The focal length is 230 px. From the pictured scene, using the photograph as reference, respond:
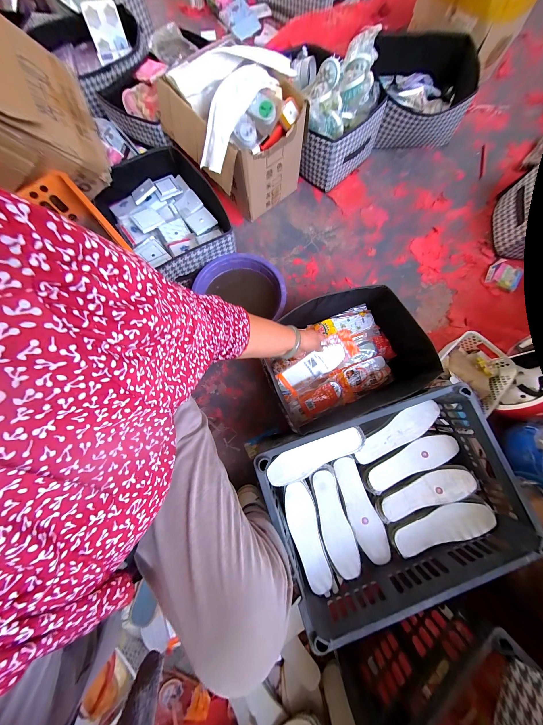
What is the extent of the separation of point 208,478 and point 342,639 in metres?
0.398

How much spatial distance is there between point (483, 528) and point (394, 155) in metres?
1.357

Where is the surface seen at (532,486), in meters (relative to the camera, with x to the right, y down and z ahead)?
(0.662, 0.315, 0.585)

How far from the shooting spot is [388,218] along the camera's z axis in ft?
3.023

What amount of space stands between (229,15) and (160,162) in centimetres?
108.9

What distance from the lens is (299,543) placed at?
51.5 centimetres

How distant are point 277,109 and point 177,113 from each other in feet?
1.054

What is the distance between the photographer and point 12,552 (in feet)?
0.442

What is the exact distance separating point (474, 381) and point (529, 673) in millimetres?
600

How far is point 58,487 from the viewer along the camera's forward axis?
156 mm

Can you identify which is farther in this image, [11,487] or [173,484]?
[173,484]

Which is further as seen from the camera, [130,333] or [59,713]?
[59,713]

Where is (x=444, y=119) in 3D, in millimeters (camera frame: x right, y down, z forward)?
(659, -928, 880)

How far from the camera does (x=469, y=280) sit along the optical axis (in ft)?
2.854

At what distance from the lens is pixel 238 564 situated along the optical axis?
268 mm

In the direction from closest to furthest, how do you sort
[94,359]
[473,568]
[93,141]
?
1. [94,359]
2. [473,568]
3. [93,141]

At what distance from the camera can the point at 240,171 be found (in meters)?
0.723

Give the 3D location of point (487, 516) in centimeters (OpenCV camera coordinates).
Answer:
(48.8, 34.7, 52.1)

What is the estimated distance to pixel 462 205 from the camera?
95.1 centimetres

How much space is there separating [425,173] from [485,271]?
498 mm

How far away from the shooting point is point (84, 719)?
52.2 centimetres

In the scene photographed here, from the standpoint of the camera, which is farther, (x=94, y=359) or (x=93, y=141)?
(x=93, y=141)

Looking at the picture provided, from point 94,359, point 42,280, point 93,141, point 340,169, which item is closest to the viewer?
point 42,280
